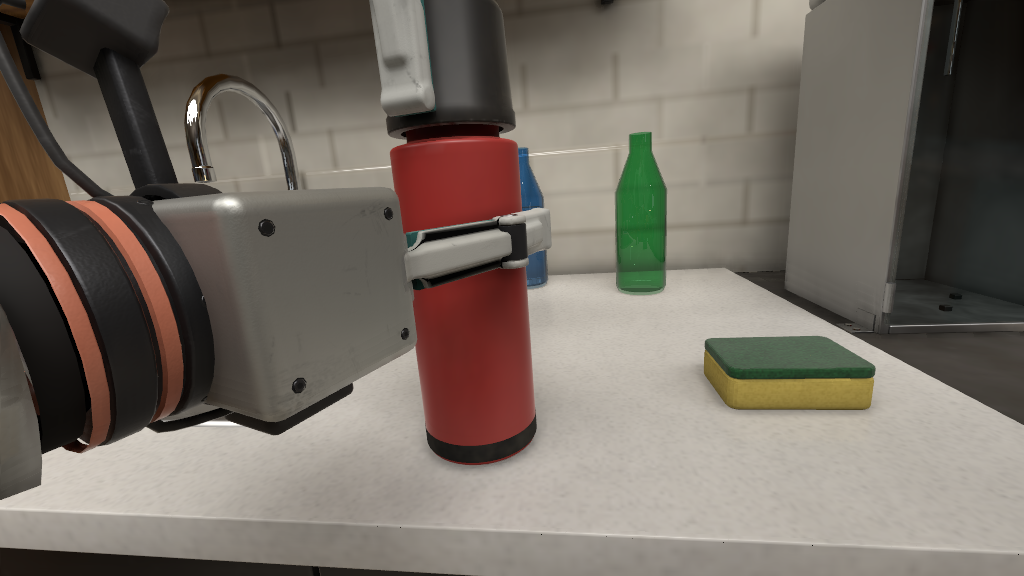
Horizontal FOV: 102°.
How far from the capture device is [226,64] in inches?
31.30

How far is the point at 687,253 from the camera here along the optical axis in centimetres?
76.7

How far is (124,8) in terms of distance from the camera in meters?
0.119

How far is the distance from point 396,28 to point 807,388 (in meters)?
0.333

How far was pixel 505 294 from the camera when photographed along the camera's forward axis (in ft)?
0.797

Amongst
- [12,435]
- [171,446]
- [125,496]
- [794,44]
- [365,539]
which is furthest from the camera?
[794,44]

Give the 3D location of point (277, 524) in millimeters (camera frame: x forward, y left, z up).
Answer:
(229, 128, -129)

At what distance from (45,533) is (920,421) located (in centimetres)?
55.2

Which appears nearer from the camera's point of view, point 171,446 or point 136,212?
point 136,212

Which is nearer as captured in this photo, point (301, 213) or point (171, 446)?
point (301, 213)

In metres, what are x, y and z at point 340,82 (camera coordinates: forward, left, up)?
(0.776, 0.317, 0.380)

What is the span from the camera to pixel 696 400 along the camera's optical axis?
1.045ft

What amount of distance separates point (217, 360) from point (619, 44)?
0.773 m

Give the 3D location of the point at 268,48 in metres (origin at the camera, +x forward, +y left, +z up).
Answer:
(0.778, 0.451, 0.444)

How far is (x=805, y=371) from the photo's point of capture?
0.287m

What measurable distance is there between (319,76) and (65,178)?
62.9 cm

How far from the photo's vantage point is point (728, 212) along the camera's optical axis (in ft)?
2.434

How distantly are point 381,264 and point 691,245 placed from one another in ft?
2.395

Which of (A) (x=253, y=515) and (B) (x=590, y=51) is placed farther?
(B) (x=590, y=51)

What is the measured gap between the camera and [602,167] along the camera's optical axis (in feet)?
2.465

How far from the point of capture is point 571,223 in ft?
2.564

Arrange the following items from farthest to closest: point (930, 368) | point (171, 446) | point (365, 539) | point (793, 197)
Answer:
point (793, 197)
point (930, 368)
point (171, 446)
point (365, 539)

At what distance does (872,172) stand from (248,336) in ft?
1.869
